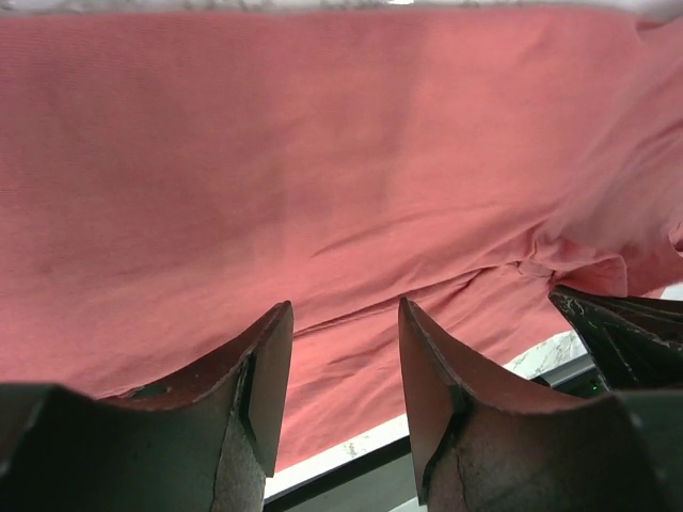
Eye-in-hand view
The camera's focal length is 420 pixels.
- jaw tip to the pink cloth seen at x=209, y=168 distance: 6.6 cm
